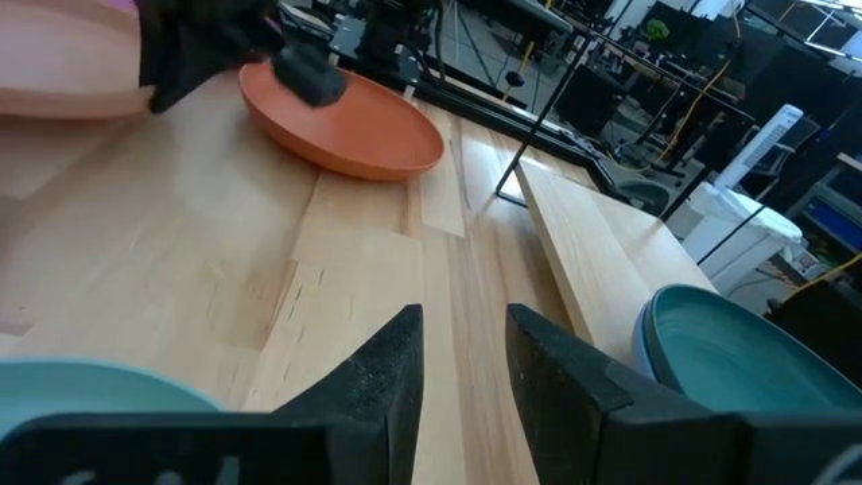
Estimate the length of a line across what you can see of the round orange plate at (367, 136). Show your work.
Real size ≈ 18.8 cm
Edge pixels: (239, 73), (433, 165)
Size in pixels = √((433 - 239)² + (165 - 73)²) = 215 px
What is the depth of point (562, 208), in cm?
40.4
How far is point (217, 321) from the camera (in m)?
0.219
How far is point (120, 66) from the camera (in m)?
0.314
